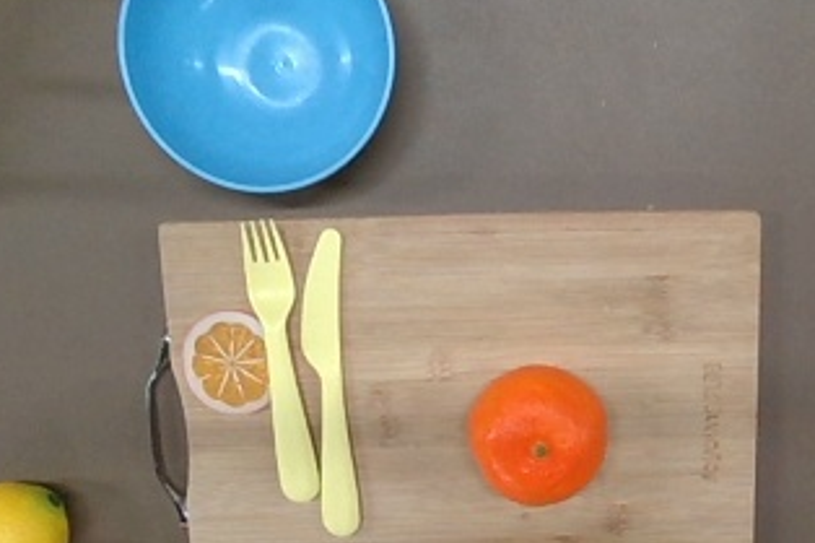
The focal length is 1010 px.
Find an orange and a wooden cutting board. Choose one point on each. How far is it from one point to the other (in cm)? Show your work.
Orange: at (535, 424), depth ~ 51.9 cm
Wooden cutting board: at (634, 300), depth ~ 56.1 cm
Offset across the image ~ 8.7 cm
Depth offset = 56.1 - 51.9 = 4.2 cm
Distance = sqrt(offset across the image**2 + depth offset**2) = sqrt(8.7**2 + 4.2**2) = 9.7 cm
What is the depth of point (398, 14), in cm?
53.9
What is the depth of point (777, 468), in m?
0.59
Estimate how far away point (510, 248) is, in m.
0.55
